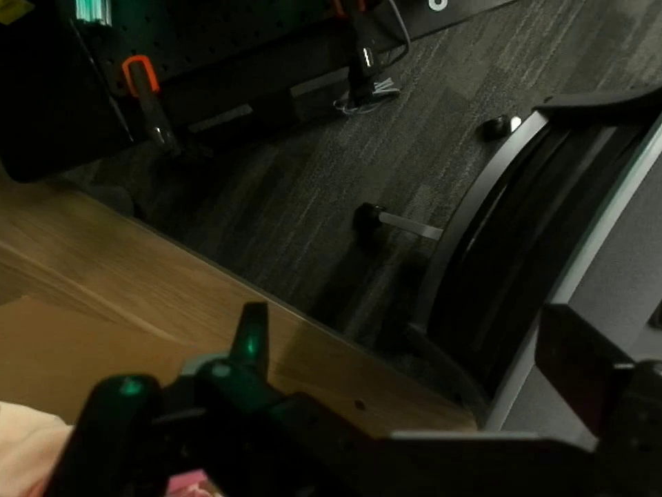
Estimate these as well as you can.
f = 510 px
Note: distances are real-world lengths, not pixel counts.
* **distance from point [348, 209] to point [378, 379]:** 0.7 m
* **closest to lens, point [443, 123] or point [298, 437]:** point [298, 437]
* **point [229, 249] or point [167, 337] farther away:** point [229, 249]
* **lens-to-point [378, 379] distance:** 0.7 m
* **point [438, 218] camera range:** 1.4 m
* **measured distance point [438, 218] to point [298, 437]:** 1.3 m
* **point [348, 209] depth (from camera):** 1.4 m
